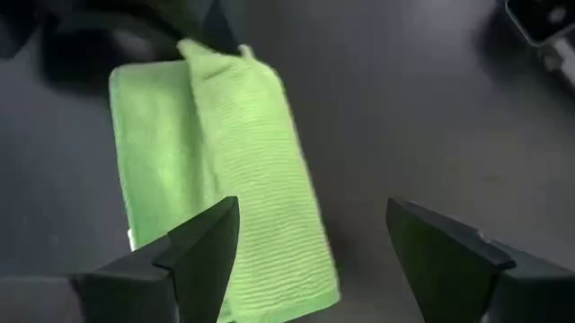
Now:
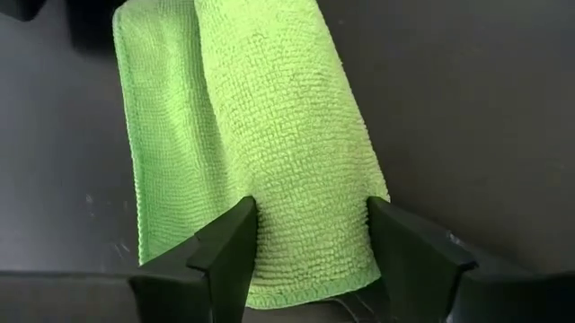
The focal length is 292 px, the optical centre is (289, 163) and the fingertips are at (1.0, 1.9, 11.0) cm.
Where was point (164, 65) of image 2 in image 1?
[158, 132]
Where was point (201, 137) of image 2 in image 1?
[190, 200]
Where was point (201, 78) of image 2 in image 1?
[192, 148]
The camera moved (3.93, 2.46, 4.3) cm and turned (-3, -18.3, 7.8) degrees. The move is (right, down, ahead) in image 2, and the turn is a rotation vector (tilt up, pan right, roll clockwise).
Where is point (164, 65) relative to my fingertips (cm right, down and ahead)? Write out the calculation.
Match in image 1: (158, 132)
Lens distortion: small
With the camera's turn undone = (158, 132) rotated by (3, 18.3, -7.8) degrees = (255, 130)
Parallax in x = 255 - 164 = 91 px
Pixels from centre = 255 - 289 = -34 px
Depth = (focal length × move right - pixels from centre × move ahead) / parallax = (292 × 3.93 - (-34) × 4.3) / 91 = (1147.56 - (-146.2)) / 91 = 1293.76 / 91 = 14.2 cm
Right of the camera = (x - centre x) × depth / focal length = (164 - 289) × 14.2 / 292 = -6.1 cm
Down from the camera = (y - centre y) × depth / focal length = (65 - 163) × 14.2 / 292 = -4.8 cm
From the fingertips = (right, down, depth) - fingertips = (-6.1, -4.8, 14.2) - (1.0, 1.9, 11.0) = (-7.1, -6.7, 3.2) cm
If I closed now, would that point be between the fingertips? no
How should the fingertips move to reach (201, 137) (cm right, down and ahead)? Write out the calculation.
Match in image 1: (190, 200)
Lens distortion: small
With the camera's turn undone = (190, 200) rotated by (3, 18.3, -7.8) degrees = (291, 189)
Parallax in x = 291 - 201 = 90 px
Pixels from centre = 291 - 289 = 2 px
Depth = (focal length × move right - pixels from centre × move ahead) / parallax = (292 × 3.93 - 2 × 4.3) / 90 = (1147.56 - 8.6) / 90 = 1138.96 / 90 = 12.7 cm
Right of the camera = (x - centre x) × depth / focal length = (201 - 289) × 12.7 / 292 = -3.8 cm
Down from the camera = (y - centre y) × depth / focal length = (137 - 163) × 12.7 / 292 = -1.1 cm
From the fingertips = (right, down, depth) - fingertips = (-3.8, -1.1, 12.7) - (1.0, 1.9, 11.0) = (-4.8, -3.0, 1.7) cm
If I closed now, would that point be between the fingertips? no
